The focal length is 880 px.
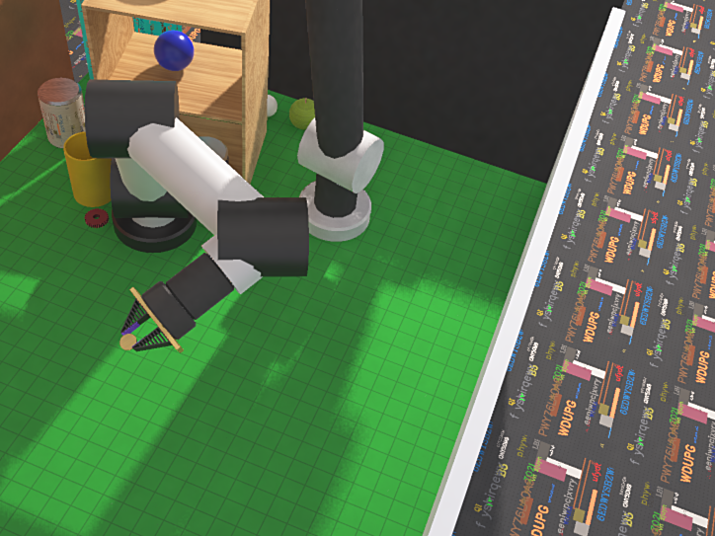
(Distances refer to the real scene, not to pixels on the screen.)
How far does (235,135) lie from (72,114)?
0.294 metres

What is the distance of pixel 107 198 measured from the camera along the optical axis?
1.527 m

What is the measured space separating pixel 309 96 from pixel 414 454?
46.89 inches

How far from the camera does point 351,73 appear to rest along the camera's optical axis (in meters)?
1.238

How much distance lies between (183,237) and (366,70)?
0.811 m

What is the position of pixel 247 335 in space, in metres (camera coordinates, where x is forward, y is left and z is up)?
(1.388, 0.174, -0.106)

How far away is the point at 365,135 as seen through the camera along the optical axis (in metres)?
1.412

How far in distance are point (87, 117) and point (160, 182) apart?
0.410 ft

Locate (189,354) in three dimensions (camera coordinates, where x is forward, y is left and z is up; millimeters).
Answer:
(1355, 259, -134)

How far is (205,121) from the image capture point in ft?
5.515

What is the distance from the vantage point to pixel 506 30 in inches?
73.92

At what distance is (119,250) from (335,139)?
0.416m

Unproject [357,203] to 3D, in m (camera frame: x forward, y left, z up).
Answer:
(1.544, -0.001, 0.113)

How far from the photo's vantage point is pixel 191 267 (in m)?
1.137

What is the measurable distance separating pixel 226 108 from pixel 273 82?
2.651 feet

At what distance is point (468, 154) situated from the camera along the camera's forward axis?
2164 millimetres

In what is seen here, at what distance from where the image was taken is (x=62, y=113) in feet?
5.045

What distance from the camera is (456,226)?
62.22 inches
